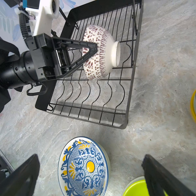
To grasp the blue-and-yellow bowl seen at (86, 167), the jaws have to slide left.
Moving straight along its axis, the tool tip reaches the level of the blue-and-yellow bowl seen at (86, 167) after 4.2 in.
